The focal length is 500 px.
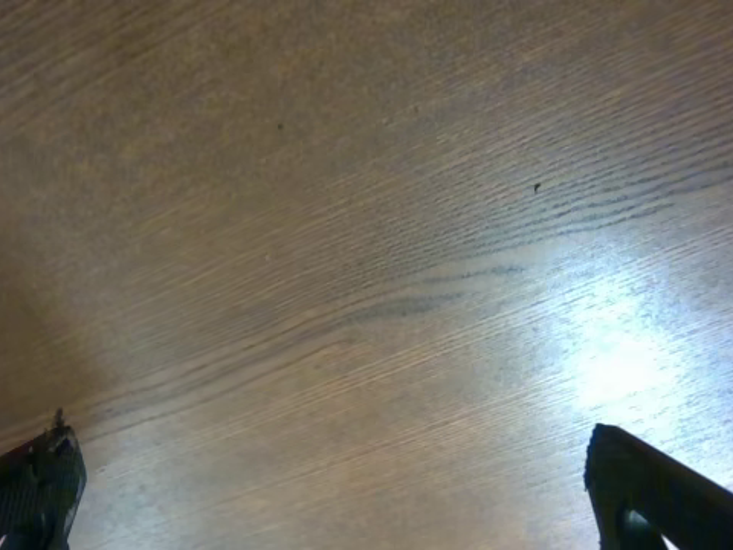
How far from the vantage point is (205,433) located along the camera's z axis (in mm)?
288

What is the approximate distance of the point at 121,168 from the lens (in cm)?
22.9

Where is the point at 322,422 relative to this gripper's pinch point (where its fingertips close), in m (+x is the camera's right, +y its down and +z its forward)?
(-0.017, 0.052, 0.197)

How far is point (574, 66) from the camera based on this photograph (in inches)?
9.07

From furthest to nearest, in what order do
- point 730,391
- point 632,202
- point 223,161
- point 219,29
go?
1. point 730,391
2. point 632,202
3. point 223,161
4. point 219,29

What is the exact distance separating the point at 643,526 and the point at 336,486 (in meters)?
0.251

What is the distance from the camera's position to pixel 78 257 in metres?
0.243

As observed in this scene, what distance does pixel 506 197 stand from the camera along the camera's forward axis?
250 mm

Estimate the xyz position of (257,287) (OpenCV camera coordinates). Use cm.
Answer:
(-5.8, 0.7, 25.7)

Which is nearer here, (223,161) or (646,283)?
(223,161)

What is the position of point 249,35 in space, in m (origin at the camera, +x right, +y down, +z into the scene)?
(-0.052, -0.105, 0.214)

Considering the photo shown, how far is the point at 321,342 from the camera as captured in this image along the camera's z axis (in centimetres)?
27.2

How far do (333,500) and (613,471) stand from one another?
0.842 ft

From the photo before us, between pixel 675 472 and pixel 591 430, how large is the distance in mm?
253

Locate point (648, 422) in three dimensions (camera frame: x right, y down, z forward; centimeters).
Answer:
(16.6, 8.7, 30.8)

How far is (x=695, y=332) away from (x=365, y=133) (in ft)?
0.694

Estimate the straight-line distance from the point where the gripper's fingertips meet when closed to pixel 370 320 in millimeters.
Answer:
175

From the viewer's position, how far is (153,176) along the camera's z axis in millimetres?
232

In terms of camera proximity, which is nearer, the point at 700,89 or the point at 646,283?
the point at 700,89

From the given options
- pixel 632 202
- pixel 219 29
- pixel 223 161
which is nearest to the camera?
pixel 219 29

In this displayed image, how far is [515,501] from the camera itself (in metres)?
0.324

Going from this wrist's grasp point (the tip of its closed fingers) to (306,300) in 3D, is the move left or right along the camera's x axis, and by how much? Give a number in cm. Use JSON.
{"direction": "left", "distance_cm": 2.4}

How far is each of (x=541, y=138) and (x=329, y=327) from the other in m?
0.141

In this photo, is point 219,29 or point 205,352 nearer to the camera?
point 219,29

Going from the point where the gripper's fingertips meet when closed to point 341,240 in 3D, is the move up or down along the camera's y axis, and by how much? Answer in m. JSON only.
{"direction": "up", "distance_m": 0.052}

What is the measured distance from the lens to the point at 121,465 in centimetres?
29.3

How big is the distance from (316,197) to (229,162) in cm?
4.5
